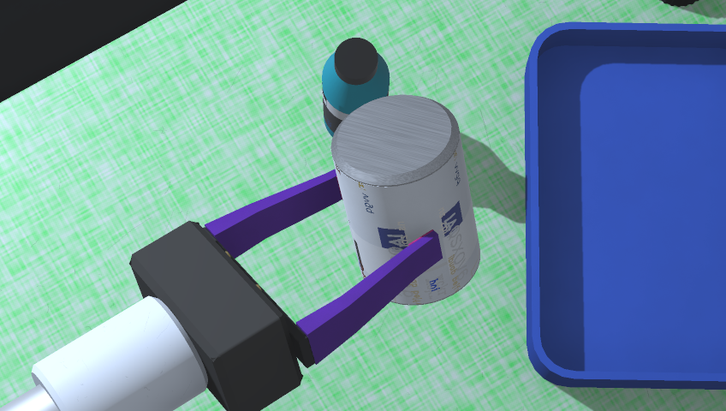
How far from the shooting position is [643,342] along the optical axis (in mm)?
1277

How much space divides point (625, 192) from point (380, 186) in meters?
0.383

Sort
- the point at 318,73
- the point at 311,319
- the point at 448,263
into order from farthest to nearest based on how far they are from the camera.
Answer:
1. the point at 318,73
2. the point at 448,263
3. the point at 311,319

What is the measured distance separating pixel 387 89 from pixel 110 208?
0.763 ft

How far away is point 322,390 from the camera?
127.0cm

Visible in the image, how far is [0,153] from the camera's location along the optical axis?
1.312 m

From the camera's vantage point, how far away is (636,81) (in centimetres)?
132.7

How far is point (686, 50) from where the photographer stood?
133.4cm

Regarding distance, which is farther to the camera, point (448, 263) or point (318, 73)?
point (318, 73)

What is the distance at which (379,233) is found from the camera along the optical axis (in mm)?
1001

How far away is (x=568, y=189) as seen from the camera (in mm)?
1306

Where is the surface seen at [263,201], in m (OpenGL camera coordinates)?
(-0.059, 0.002, -1.034)

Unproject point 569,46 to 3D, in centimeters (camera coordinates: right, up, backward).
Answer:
(15.8, 12.1, -133.4)

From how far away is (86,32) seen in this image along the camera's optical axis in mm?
2128

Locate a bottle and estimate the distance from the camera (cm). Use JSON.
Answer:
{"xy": [352, 80], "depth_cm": 119.2}

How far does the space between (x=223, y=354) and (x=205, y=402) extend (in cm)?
34.2

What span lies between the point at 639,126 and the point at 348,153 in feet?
1.303

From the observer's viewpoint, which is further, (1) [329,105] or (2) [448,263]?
(1) [329,105]
